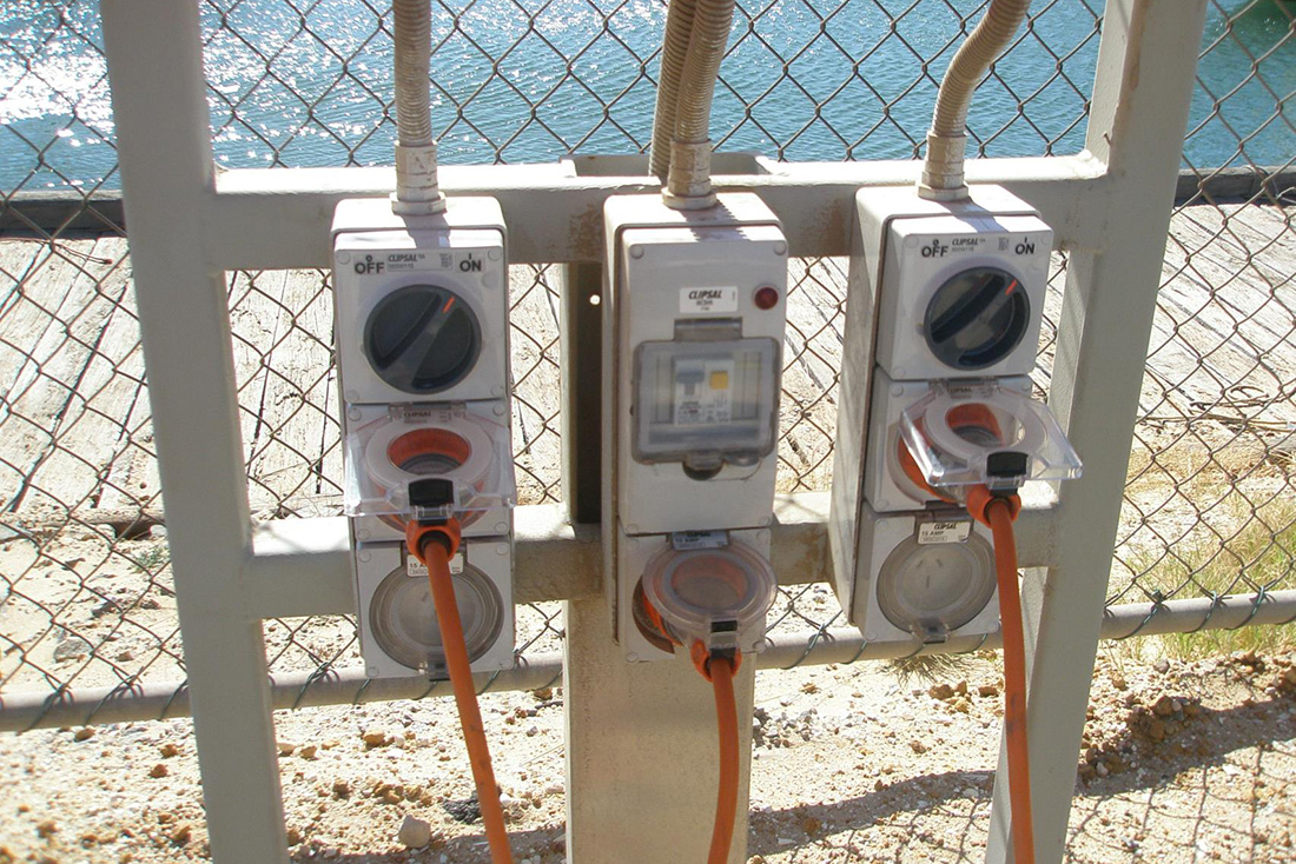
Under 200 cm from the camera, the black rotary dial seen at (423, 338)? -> Yes.
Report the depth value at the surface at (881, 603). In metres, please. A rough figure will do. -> 1.21 m.
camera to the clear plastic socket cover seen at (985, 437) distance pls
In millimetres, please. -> 1148 mm.
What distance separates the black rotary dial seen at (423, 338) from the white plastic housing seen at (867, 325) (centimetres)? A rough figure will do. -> 28 cm.
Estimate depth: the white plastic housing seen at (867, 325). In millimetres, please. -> 1160 mm.
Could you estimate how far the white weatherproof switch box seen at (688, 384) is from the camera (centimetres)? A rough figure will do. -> 111 cm.
